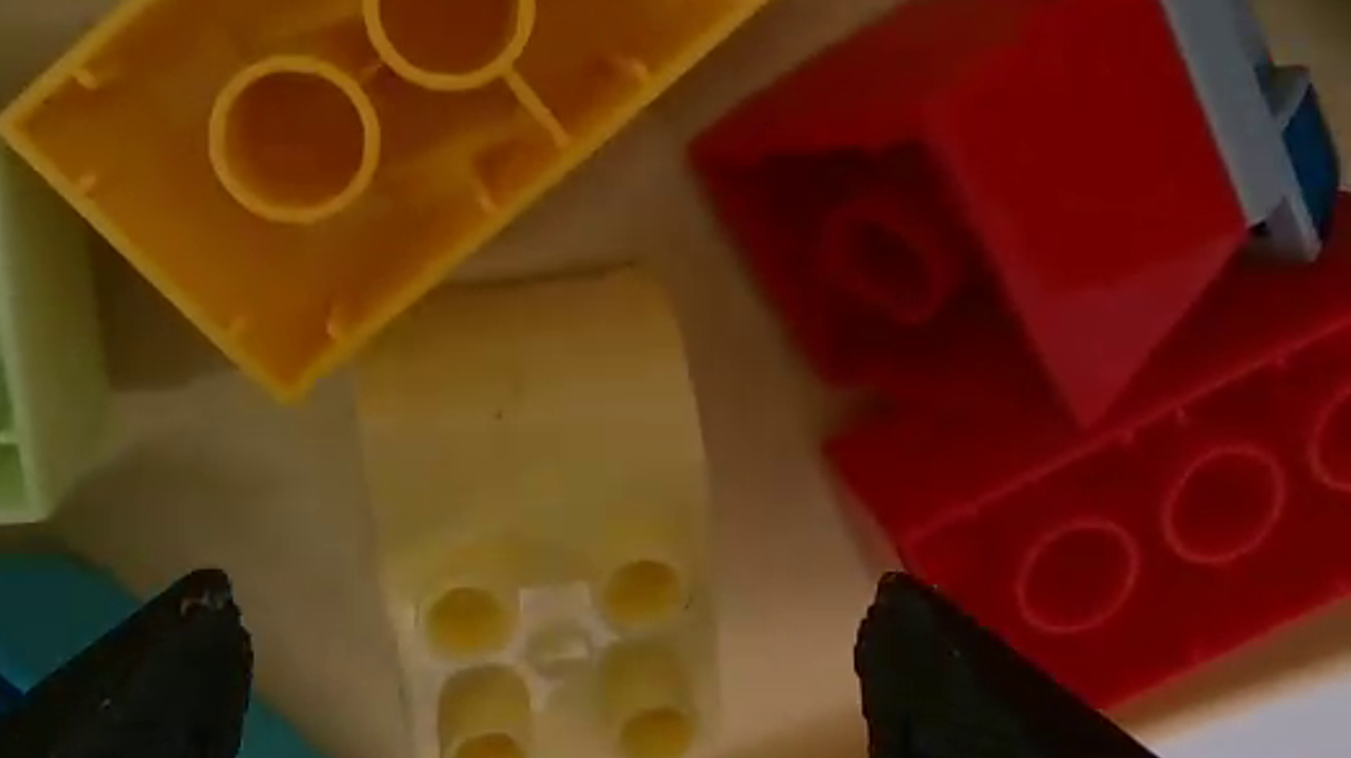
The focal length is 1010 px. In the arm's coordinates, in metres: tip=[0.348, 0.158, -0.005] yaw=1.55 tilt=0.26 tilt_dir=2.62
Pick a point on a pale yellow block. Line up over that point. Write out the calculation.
Pale yellow block: at (537, 516)
Going straight down, the gripper lands at: (546, 613)
Offset right in the picture ≈ 0.000 m
Offset up in the picture ≈ 0.010 m
Picture right, in the arm's axes = (cos(yaw), sin(yaw)) = (cos(1.55), sin(1.55)) = (0.021, 1.000)
Picture up, in the arm's axes = (-sin(yaw), cos(yaw)) = (-1.000, 0.021)
Move = offset right × picture right + offset up × picture up = 0.000 × (0.021, 1.000) + 0.010 × (-1.000, 0.021) = (-0.010, 0.000) m
Goal = tip + move = (0.348, 0.158) + (-0.010, 0.000) = (0.338, 0.158) m
Distance to move = √((-0.010)² + 0.000²) = 0.010 m
Already lined up (within 0.02 m)? 0.010 < 0.02, so yes
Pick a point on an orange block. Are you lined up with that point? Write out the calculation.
Orange block: at (449, 3)
Going straight down, the gripper lands at: (546, 613)
Offset right in the picture ≈ -0.008 m
Offset up in the picture ≈ 0.057 m
Picture right, in the arm's axes = (cos(yaw), sin(yaw)) = (cos(1.55), sin(1.55)) = (0.021, 1.000)
Picture up, in the arm's axes = (-sin(yaw), cos(yaw)) = (-1.000, 0.021)
Move = offset right × picture right + offset up × picture up = -0.008 × (0.021, 1.000) + 0.057 × (-1.000, 0.021) = (-0.057, -0.007) m
Goal = tip + move = (0.348, 0.158) + (-0.057, -0.007) = (0.291, 0.151) m
Distance to move = √((-0.057)² + (-0.007)²) = 0.057 m
Lined up (within 0.02 m)? 0.057 ≥ 0.02, so no
